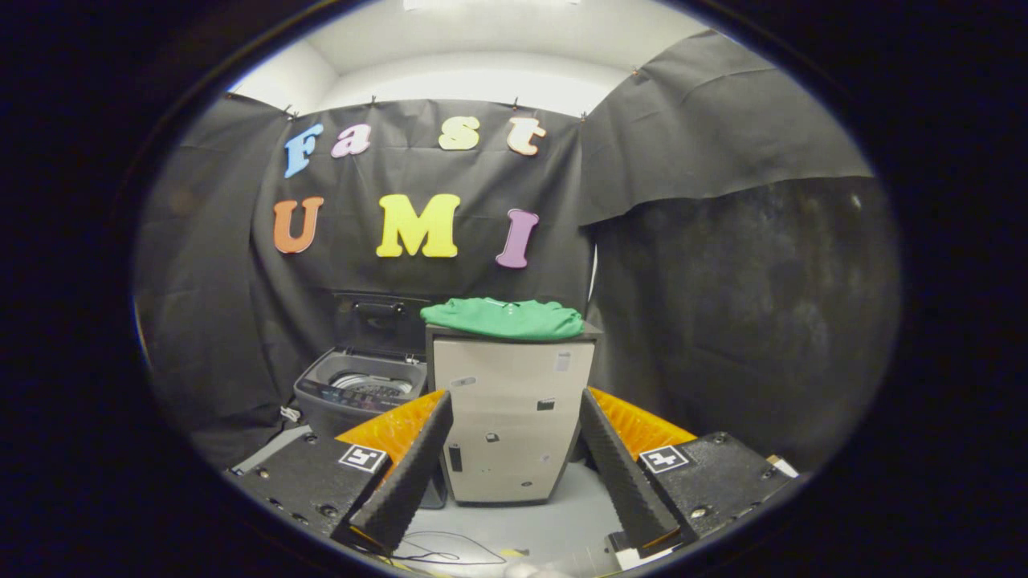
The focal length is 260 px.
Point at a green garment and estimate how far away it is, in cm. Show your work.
Position in the image: (526, 319)
Edges: (421, 314), (583, 323)
Span in pixels = √((583 − 421)² + (323 − 314)²) = 162 px
Actual span ≈ 35.0 cm
Depth = focal length × actual span / span in pixels = 260 × 35.0 / 162 = 56.2 cm
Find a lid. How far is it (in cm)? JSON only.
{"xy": [397, 331], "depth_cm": 89.4}
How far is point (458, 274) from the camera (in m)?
1.118
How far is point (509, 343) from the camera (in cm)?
51.4
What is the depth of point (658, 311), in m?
0.738
